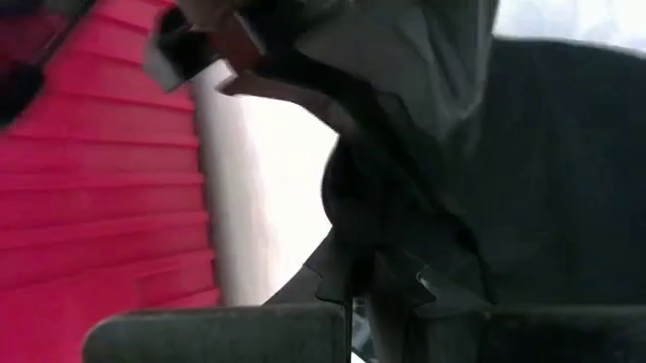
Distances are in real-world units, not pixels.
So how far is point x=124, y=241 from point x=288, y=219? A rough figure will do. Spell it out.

Eleven centimetres

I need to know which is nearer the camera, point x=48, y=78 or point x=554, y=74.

Point x=554, y=74

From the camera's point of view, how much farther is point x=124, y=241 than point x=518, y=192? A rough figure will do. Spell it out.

Seven centimetres

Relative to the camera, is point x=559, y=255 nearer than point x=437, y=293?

No

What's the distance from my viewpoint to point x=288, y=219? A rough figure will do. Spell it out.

Twenty-five centimetres

